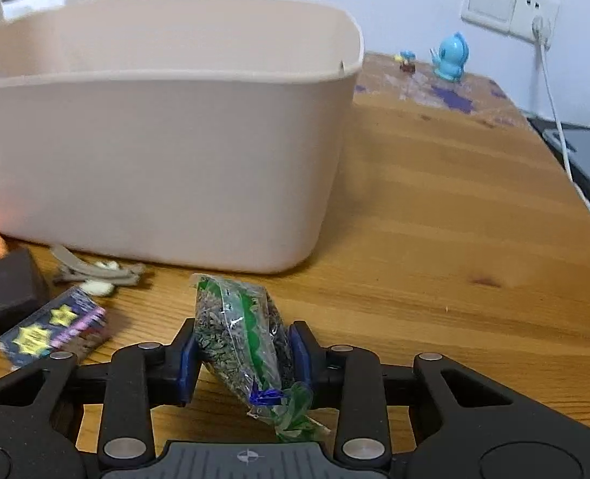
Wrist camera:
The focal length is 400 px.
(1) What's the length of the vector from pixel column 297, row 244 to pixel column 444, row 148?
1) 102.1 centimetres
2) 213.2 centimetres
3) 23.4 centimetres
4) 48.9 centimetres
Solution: 3
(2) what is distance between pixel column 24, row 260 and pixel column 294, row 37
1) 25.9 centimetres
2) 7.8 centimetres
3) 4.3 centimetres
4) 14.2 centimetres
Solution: 1
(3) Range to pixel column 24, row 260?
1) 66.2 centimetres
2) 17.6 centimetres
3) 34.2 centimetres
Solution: 2
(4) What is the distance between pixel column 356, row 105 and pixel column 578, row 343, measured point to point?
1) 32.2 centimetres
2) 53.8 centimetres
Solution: 1
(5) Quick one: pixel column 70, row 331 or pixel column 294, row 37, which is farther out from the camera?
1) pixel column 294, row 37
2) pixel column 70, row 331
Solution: 1
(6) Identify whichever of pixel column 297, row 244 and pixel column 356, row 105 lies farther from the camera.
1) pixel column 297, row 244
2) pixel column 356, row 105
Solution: 2
